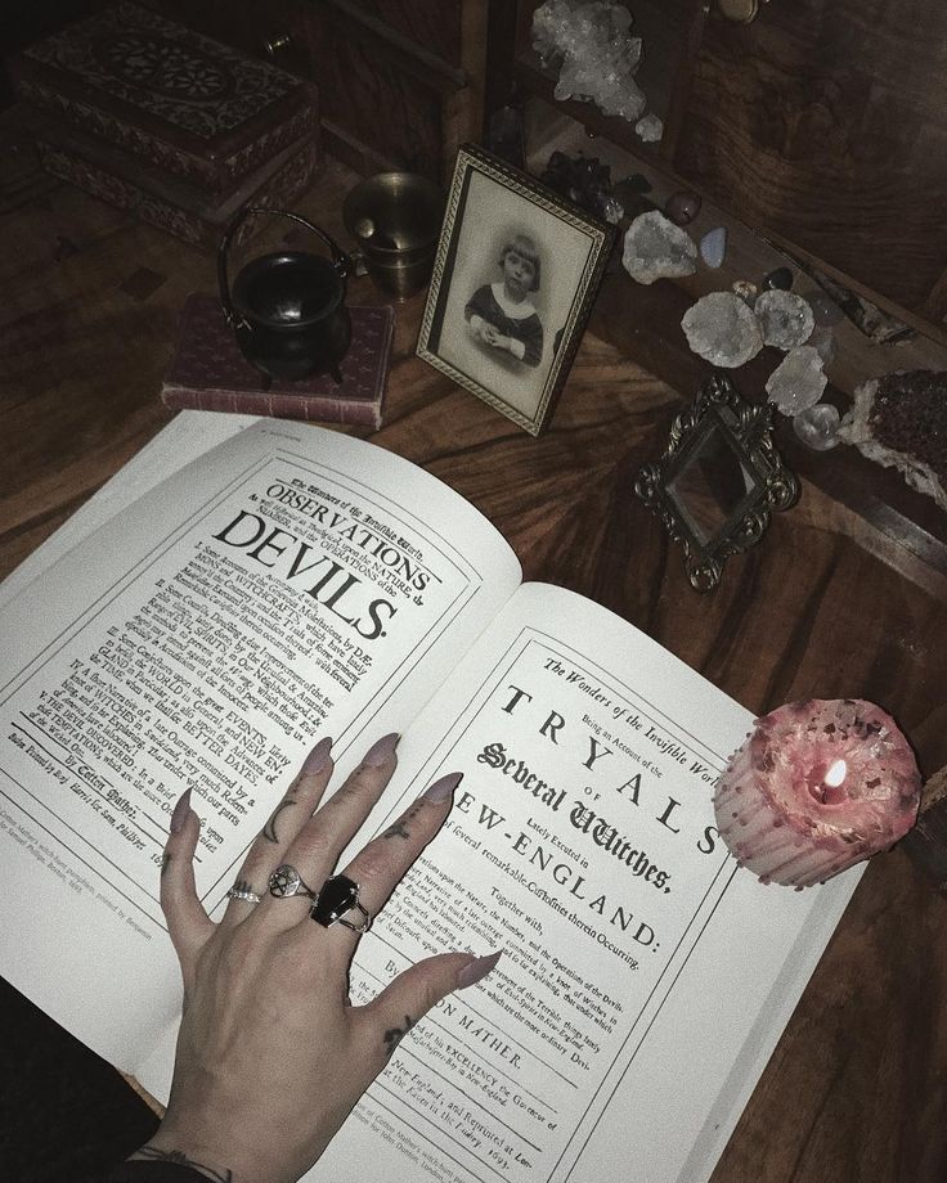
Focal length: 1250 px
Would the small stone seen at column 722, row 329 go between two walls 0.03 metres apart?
no
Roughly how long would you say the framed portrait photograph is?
0.134 metres
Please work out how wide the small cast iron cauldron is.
0.071 metres
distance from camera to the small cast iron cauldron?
0.691 metres
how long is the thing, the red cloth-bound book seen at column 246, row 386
0.120 metres
